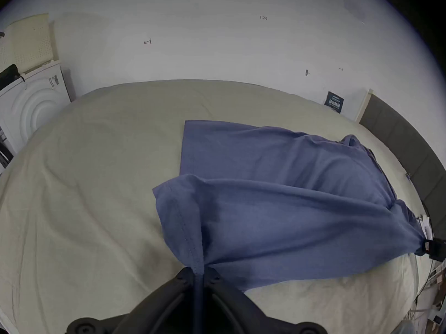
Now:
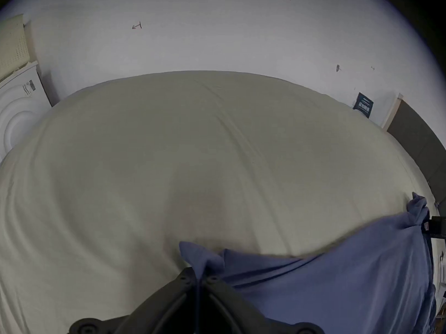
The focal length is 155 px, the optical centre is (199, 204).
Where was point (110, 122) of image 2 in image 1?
[140, 105]
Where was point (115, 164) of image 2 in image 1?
[150, 119]
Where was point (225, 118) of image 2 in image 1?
[206, 104]
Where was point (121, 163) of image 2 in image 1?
[154, 118]
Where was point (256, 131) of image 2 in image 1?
[221, 108]
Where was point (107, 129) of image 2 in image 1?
[139, 107]
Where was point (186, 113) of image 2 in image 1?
[185, 102]
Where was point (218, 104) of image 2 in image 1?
[203, 98]
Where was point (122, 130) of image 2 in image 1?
[150, 108]
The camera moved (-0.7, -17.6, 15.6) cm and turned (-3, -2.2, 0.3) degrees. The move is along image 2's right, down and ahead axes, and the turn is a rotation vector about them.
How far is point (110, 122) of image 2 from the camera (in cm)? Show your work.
Match in image 1: (140, 105)
Lens distortion: too large to triangulate
Depth ~ 22.7 cm
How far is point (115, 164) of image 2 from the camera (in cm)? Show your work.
Match in image 1: (150, 119)
Lens distortion: too large to triangulate
Depth ~ 16.3 cm
